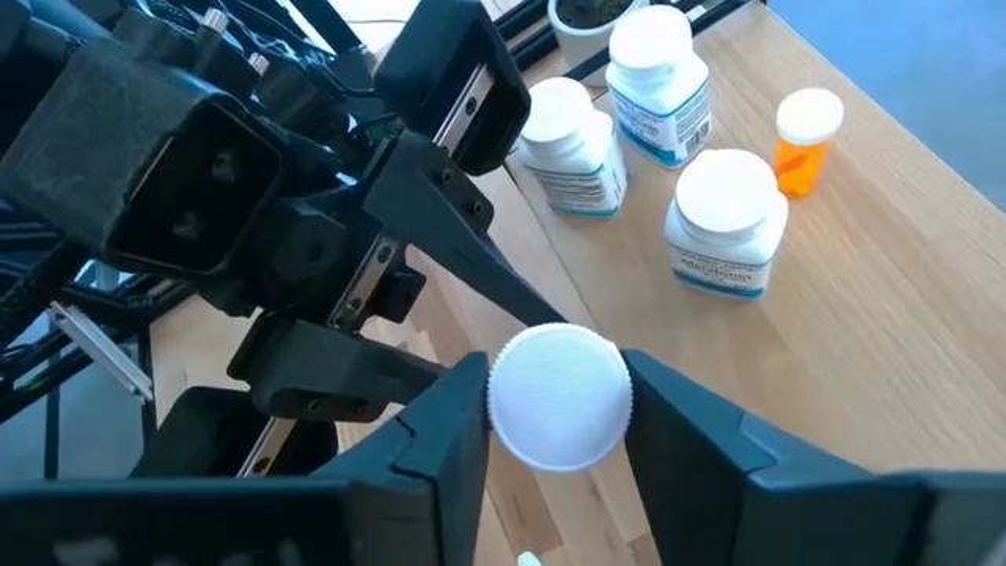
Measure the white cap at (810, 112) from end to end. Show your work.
Actual size ≈ 2.7 cm
Edge pixels: (810, 88), (810, 145)
Size in pixels = 145 - 88 = 57 px
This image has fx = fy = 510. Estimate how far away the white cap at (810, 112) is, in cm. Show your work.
Depth = focal length · actual size / size in pixels = 510 · 2.7 / 57 = 24.2 cm
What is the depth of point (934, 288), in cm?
24.3
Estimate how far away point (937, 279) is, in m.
0.24
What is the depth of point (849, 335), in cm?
24.9
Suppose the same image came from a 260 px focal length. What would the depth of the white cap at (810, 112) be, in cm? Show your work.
Depth = focal length · actual size / size in pixels = 260 · 2.7 / 57 = 12.3 cm
